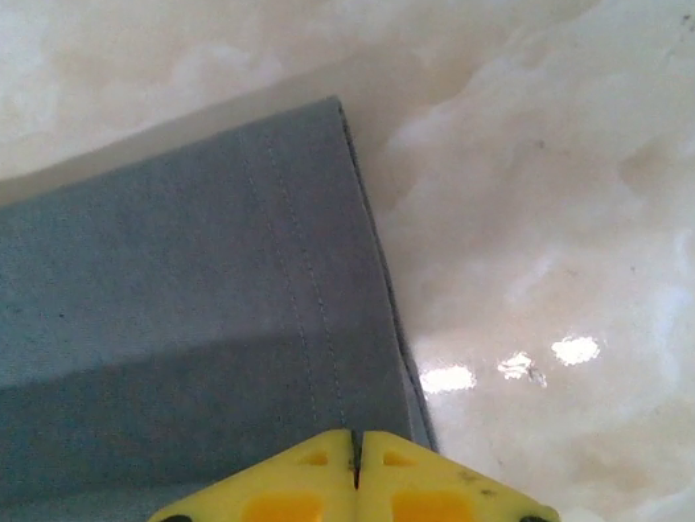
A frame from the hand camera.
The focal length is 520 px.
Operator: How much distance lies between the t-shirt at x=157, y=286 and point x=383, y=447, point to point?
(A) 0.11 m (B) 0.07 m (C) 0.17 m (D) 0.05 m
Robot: B
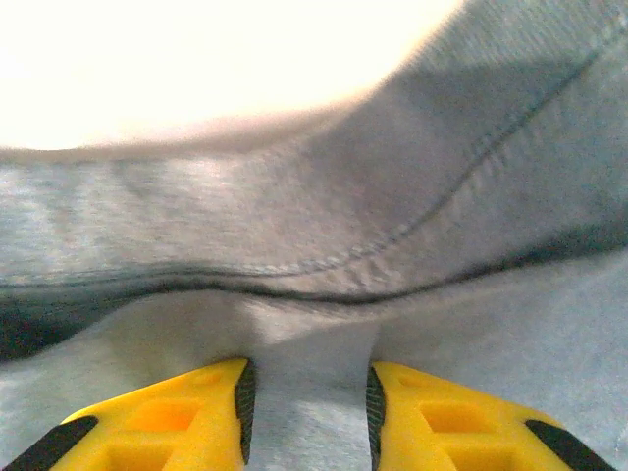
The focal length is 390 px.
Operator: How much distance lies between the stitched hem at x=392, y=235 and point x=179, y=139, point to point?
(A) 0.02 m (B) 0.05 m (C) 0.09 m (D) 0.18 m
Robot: B
